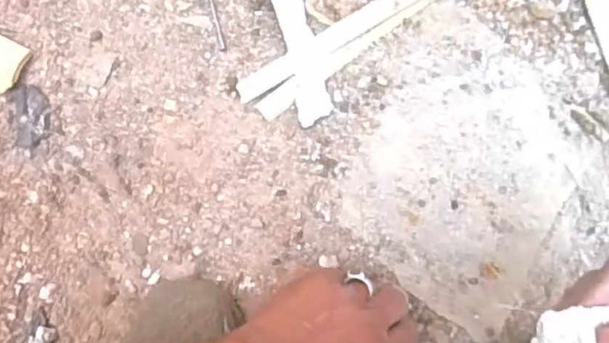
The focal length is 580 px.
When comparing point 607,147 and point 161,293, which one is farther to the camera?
point 607,147

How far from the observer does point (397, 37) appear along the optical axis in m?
0.465

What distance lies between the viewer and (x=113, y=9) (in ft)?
1.511

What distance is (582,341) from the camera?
340 millimetres

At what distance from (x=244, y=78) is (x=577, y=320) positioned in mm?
279

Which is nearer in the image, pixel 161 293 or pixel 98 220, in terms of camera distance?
pixel 161 293

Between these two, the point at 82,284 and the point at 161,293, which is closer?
the point at 161,293

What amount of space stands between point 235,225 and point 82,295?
0.148m

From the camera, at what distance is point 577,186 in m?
0.487

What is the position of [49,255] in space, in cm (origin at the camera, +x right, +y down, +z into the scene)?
(-21.8, 7.2, 48.1)

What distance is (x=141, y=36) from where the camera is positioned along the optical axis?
46.1 centimetres

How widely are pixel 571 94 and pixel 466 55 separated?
0.092 metres

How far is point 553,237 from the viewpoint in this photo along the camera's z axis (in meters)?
0.484

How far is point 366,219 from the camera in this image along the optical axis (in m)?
0.463

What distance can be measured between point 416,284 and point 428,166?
0.309 ft

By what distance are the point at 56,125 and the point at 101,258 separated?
0.120 metres

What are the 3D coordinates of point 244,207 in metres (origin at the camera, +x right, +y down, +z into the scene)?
(-0.049, 0.029, 0.472)

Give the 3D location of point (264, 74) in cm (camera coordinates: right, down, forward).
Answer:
(-3.2, -7.8, 45.8)

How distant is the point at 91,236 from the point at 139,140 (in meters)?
0.096

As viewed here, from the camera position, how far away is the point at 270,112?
46.3cm

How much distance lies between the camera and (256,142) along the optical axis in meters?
0.467
